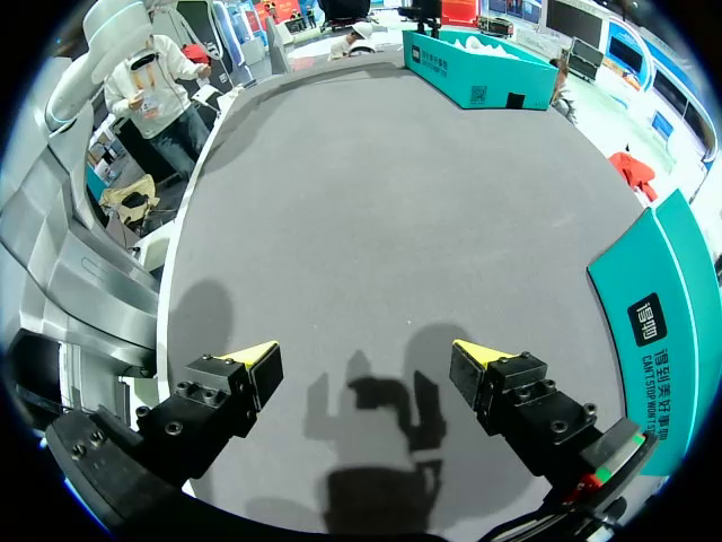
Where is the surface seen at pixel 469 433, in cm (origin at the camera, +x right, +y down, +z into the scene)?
(10.4, 16.8, 17.1)

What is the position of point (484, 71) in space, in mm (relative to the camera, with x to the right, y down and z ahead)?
(249, -388, 329)

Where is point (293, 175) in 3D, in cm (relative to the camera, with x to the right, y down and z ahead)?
(-11.5, -14.1, 36.8)

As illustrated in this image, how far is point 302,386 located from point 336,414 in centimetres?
4.6

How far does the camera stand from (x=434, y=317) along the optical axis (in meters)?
0.233

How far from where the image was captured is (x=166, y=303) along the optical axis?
29.4cm

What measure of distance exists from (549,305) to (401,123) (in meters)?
0.394

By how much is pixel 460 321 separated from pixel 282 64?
368.6 centimetres

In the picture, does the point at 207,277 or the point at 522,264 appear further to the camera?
the point at 207,277

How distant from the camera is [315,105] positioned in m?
0.494

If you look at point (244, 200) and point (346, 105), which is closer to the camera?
point (244, 200)

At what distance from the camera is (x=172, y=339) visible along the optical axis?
0.261m

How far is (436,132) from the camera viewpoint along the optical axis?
0.375 meters

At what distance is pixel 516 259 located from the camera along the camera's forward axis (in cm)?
24.7

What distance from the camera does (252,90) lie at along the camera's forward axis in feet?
2.279

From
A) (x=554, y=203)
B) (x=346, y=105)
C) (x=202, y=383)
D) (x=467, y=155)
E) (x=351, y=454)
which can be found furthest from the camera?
(x=346, y=105)

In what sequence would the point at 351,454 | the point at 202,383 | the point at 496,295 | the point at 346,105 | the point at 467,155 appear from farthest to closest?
the point at 346,105, the point at 467,155, the point at 496,295, the point at 351,454, the point at 202,383

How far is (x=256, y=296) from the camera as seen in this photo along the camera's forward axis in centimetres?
27.3

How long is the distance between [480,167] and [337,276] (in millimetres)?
272

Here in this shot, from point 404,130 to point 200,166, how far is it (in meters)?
0.498

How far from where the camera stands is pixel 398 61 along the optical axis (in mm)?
623

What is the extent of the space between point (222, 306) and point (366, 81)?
0.649 meters

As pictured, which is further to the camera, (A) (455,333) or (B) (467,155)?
(B) (467,155)
